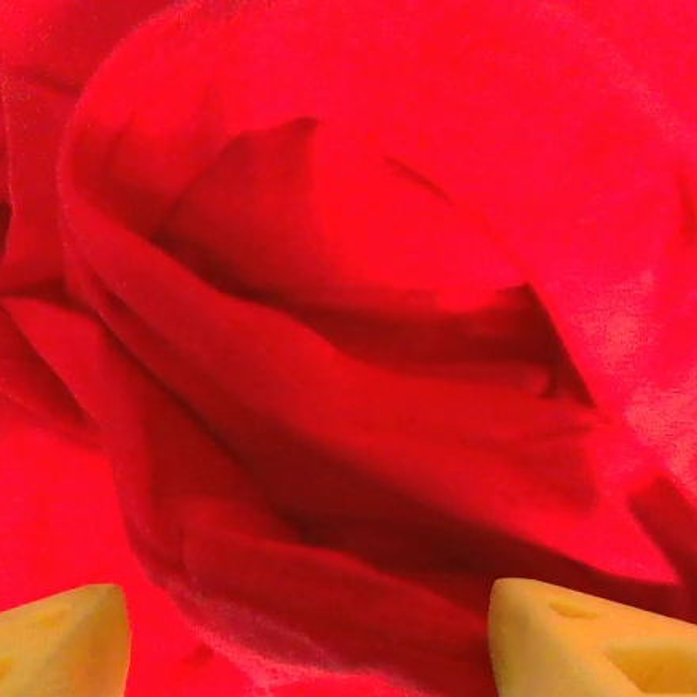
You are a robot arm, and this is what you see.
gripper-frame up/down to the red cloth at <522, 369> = 0.5 centimeters up
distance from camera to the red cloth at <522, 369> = 15.9 centimeters
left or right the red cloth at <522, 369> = right
